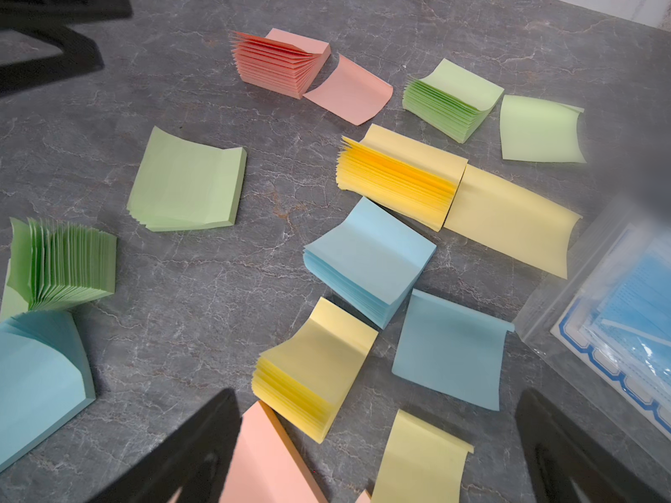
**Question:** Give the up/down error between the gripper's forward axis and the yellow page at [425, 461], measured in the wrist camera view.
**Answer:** 4.7 in down

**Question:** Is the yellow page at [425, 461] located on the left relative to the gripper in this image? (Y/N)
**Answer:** N

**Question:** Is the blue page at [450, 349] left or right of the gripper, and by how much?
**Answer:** 2.1 in right

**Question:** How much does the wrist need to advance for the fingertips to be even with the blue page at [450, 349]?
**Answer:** 3.8 in

